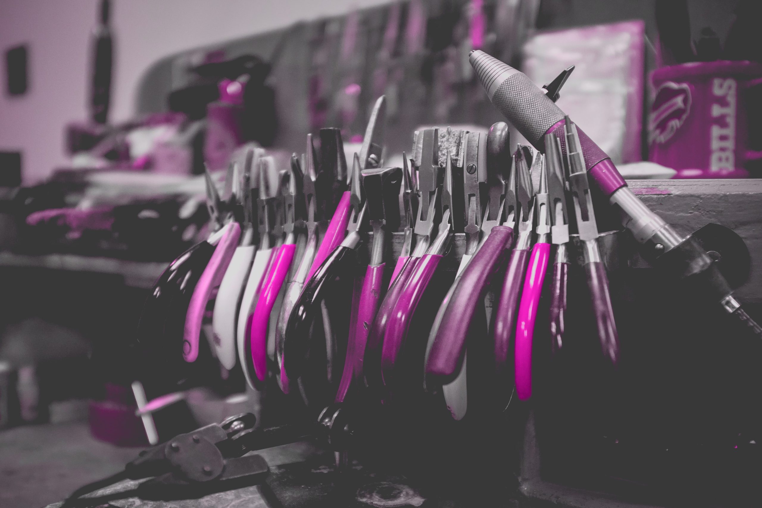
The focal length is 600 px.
**Question:** How far back from the lens is the pink plastic handle grip near (529, 317)?
**Answer:** 9.7 inches.

**Question:** How far back from the lens is the point at (702, 162)?
**Answer:** 13.0 inches.

**Question:** How far back from the lens is the metal tool jaw near (426, 190)?
**Answer:** 12.0 inches.

**Question:** How far back from the lens is the point at (633, 322)?
**Answer:** 12.4 inches.

**Question:** How far back from the lens is the knurled metal grip near (516, 97)?
**Answer:** 11.5 inches.

**Question:** How far back from the lens is the point at (678, 24)?
**Answer:** 13.4 inches.

